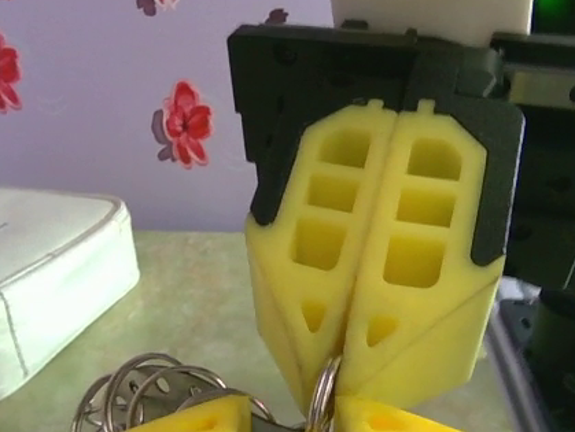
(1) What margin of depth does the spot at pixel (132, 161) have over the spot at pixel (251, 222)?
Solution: 658 millimeters
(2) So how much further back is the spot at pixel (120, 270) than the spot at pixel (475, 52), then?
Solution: 440 millimeters
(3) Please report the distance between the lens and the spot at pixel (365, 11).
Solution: 143 millimeters
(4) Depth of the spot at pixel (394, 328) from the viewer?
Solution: 96 millimeters
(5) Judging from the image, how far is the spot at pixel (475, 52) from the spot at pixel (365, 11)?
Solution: 33 millimeters
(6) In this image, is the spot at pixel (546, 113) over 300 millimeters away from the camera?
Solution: no
